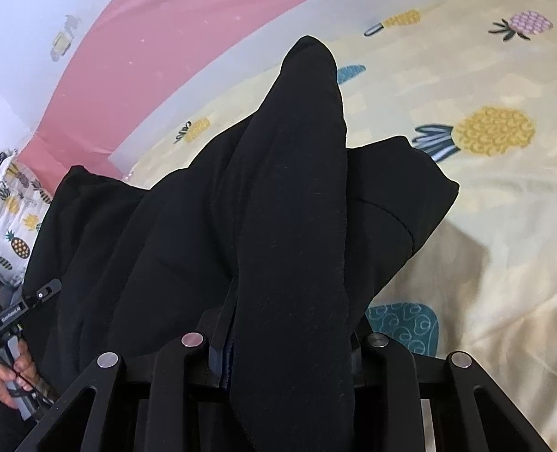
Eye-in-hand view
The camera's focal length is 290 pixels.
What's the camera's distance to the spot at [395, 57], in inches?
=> About 18.9 in from the camera.
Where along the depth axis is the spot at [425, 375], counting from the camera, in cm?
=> About 6.5 cm from the camera.
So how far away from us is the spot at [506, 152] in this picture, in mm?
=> The camera is 226 mm from the spot at [506, 152].
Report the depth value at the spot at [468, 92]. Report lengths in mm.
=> Estimated at 310 mm.
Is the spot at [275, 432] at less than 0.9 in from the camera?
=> Nope
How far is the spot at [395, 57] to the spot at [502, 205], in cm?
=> roughly 43.2 cm
